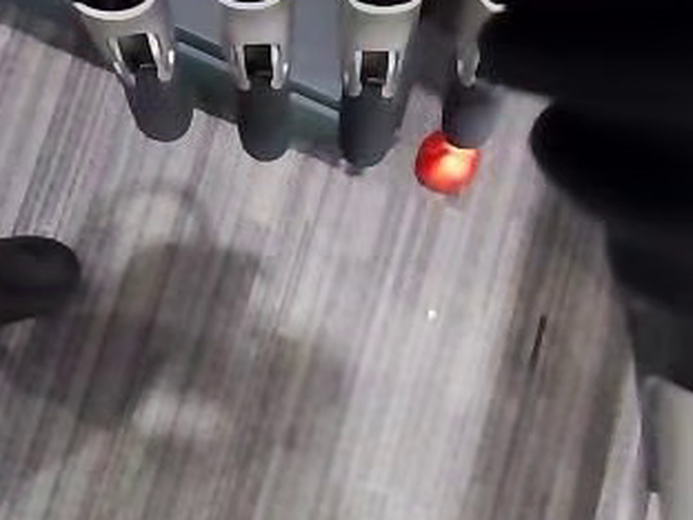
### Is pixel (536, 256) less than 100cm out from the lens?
yes

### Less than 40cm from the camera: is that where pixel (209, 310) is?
no

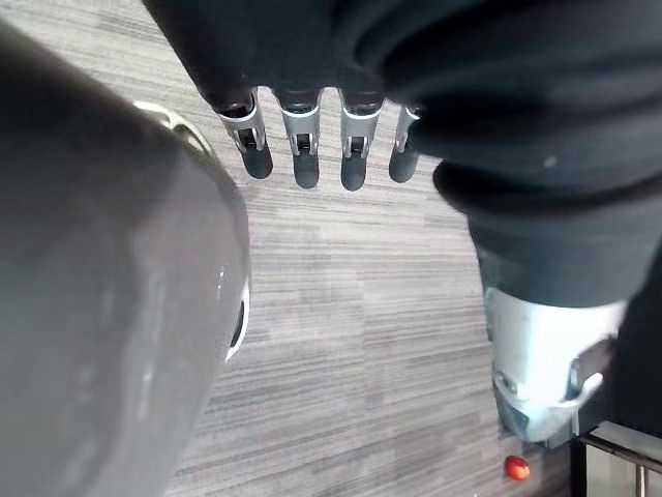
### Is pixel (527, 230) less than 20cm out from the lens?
yes

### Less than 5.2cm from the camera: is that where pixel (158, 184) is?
no

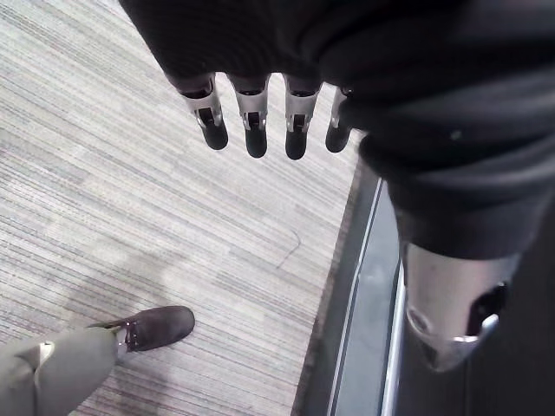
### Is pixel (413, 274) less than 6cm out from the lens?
no

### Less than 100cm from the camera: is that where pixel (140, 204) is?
yes

